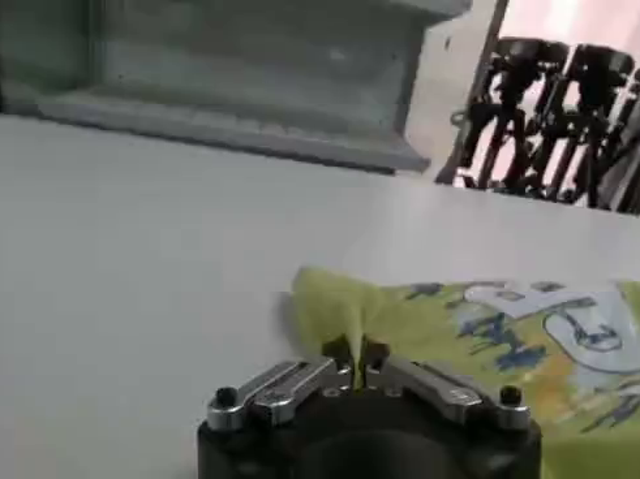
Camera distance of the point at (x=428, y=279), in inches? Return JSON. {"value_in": 13.5}
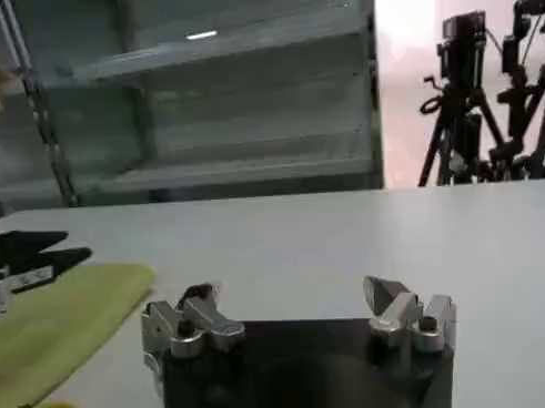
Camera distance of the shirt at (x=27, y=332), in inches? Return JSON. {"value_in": 14.0}
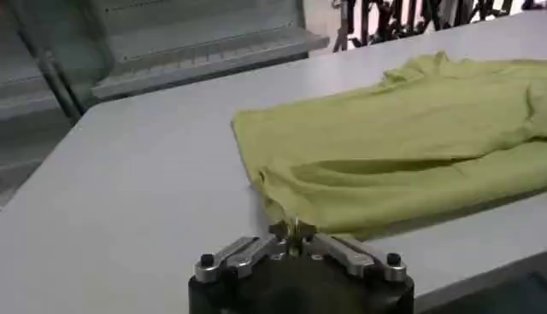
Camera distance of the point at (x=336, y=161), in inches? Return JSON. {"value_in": 11.3}
